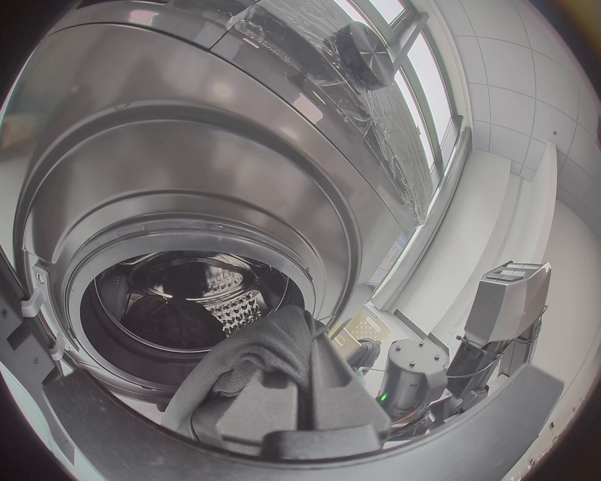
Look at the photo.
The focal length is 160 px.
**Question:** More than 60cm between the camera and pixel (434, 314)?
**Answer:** Yes

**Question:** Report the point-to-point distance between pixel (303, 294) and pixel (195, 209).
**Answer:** 14.9cm

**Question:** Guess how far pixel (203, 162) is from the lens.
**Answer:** 8.5cm

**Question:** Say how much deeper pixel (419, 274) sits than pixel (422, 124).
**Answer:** 69.6cm

